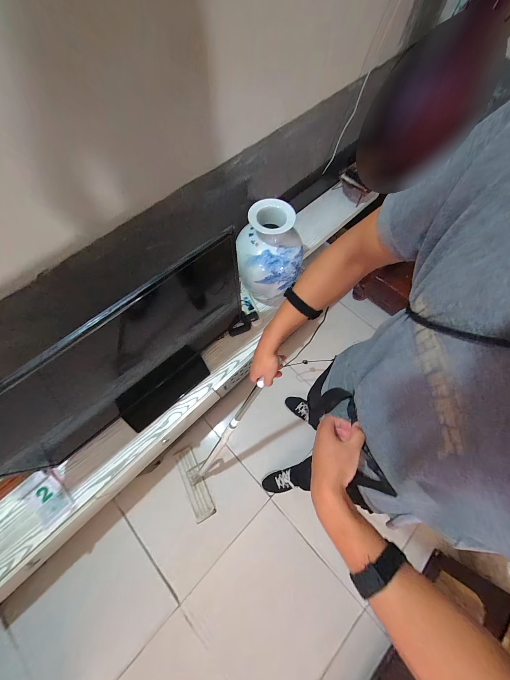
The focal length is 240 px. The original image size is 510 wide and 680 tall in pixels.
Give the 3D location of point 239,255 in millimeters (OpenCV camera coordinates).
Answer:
(-60, -331, 922)

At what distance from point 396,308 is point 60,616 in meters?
2.573

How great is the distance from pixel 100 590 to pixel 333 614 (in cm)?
118.6

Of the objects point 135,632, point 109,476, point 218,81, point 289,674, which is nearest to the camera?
point 218,81

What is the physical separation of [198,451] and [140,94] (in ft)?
4.905

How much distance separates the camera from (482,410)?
20.0 centimetres

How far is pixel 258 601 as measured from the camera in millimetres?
1147

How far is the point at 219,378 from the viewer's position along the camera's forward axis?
1.067 meters

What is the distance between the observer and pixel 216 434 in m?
1.346

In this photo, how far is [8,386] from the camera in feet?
1.537

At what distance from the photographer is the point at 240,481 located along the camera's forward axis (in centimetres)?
127.4

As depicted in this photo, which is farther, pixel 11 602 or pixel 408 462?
pixel 11 602

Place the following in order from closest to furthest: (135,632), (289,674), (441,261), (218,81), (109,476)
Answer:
(441,261), (218,81), (109,476), (289,674), (135,632)

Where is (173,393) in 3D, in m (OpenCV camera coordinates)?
(-0.365, 0.238, 1.052)

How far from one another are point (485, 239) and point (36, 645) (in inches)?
83.68

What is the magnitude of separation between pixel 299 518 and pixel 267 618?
0.465m

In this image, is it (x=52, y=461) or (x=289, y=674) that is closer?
(x=52, y=461)

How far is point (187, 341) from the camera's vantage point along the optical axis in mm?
1136

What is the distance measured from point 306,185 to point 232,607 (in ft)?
6.950

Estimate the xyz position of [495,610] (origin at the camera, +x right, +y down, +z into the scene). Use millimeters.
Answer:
(848, 955, 831)

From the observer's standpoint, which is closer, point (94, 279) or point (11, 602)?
point (94, 279)

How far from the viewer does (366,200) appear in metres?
1.217

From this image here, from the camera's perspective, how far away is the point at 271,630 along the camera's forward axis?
3.635ft
